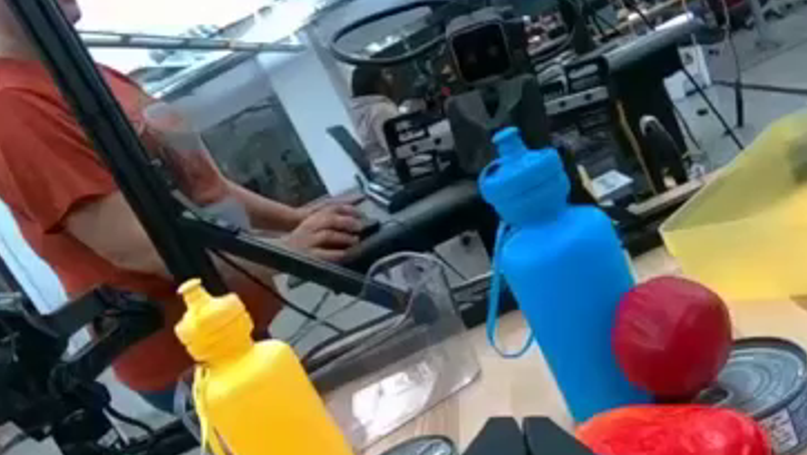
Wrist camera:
[request] From the camera's point of view, which way should the gripper move to reach the yellow bottle at pixel (264, 418), right or left?
[A] right
[B] left
[reply] B
[request] From which side should air be blown at the blue bottle at pixel (562, 262) to move it away from the photo's middle, left or right?
[A] left
[B] right
[reply] A
[request] Because of the yellow bottle at pixel (264, 418), which side of the frame is the safe lane, right or left?
[A] right
[B] left
[reply] A
[request] Rotate this image 180 degrees: would the blue bottle at pixel (562, 262) then appear lower than the pull-tab lid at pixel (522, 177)?
[A] yes
[B] no
[reply] B
[request] In standard image coordinates, is the x value of the blue bottle at pixel (562, 262) less than half the image width?
[A] yes
[B] no
[reply] B
[request] Cutting away the image from the top down, is the blue bottle at pixel (562, 262) gone before the pull-tab lid?
[A] yes
[B] no
[reply] B
